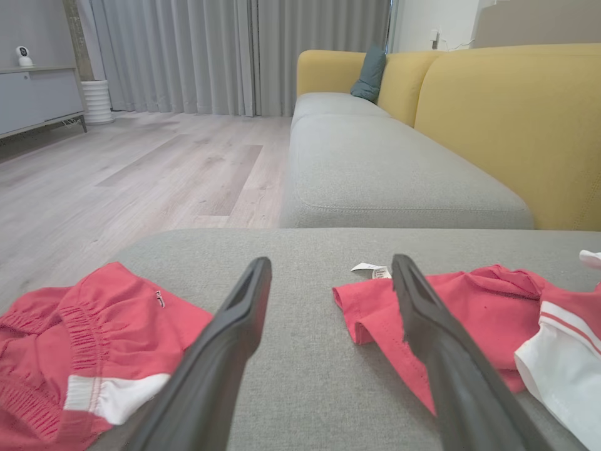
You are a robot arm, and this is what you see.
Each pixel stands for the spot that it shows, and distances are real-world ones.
As the crow flies, the spot at pixel (52,389) to the spot at pixel (182,31) is 3.94 meters.
The spot at pixel (389,60) is more remote from the camera than the spot at pixel (203,215) by 0.80 meters.
The distance of the spot at pixel (260,408) from the spot at pixel (101,67) is about 4.20 meters.
Of the spot at pixel (52,389) and the spot at pixel (101,67), the one nearer the lens is the spot at pixel (52,389).
Of the spot at pixel (260,408) and the spot at pixel (182,31), the one with the larger depth is the spot at pixel (182,31).
In this image, the depth of the spot at pixel (403,393) is roughly 0.21 meters.
distance from the spot at pixel (203,215) to the spot at pixel (389,60) is roughly 1.72 meters
